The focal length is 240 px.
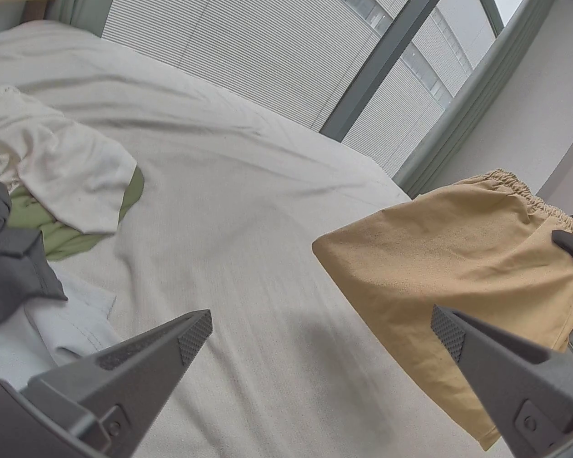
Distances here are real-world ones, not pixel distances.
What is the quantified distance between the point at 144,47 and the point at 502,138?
95.42 inches

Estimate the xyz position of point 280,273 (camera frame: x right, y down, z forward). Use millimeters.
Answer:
(-9, 62, 331)

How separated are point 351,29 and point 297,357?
146.5 centimetres

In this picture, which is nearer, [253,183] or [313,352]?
[313,352]

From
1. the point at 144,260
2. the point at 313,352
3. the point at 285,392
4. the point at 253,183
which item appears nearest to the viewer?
the point at 285,392

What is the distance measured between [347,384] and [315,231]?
270 mm

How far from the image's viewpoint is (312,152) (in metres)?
0.851

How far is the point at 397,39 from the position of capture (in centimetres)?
97.8

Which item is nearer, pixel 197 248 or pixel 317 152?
pixel 197 248

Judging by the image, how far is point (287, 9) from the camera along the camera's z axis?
2.717 ft

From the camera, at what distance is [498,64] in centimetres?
107.1

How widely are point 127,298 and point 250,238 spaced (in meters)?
0.185

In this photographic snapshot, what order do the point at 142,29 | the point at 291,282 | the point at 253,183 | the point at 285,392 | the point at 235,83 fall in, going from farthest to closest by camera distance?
1. the point at 235,83
2. the point at 142,29
3. the point at 253,183
4. the point at 291,282
5. the point at 285,392

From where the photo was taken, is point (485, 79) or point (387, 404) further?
point (485, 79)

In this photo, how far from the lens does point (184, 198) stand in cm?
33.5

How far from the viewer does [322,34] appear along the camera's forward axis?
963mm

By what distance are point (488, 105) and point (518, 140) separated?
39.6 cm

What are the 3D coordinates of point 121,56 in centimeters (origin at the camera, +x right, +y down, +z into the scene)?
(-56.2, -52.7, 55.8)

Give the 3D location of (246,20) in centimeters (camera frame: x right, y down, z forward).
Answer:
(-21.7, -94.0, 82.6)

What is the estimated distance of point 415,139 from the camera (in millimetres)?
1546

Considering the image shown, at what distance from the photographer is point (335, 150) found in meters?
1.107

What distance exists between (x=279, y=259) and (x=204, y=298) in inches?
5.16

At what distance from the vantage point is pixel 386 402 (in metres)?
0.244
